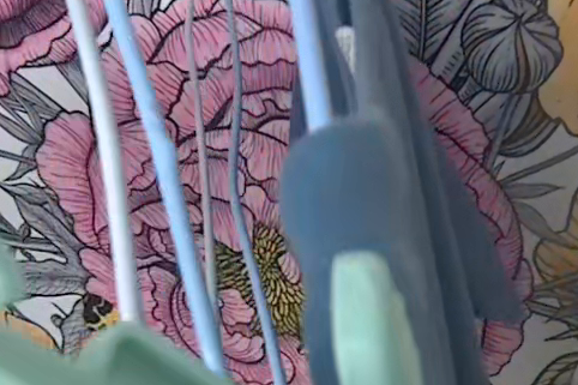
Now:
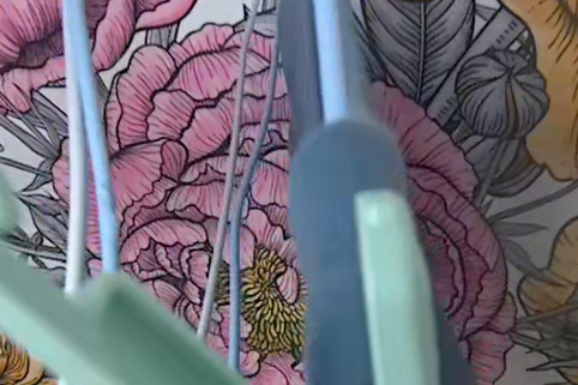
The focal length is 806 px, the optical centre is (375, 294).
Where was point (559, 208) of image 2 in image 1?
[575, 165]
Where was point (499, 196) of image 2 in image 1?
[511, 156]
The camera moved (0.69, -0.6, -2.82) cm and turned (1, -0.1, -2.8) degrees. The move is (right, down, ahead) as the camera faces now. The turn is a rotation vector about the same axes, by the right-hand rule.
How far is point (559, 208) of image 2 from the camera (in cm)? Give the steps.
Same point in image 1: (575, 165)
Lens distortion: small, but non-square pixels can throw off triangulation
Depth by eye: about 48.6 cm
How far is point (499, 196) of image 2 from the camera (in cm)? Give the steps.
Same point in image 1: (511, 156)
Lens distortion: small, but non-square pixels can throw off triangulation
Depth by eye: about 49.5 cm
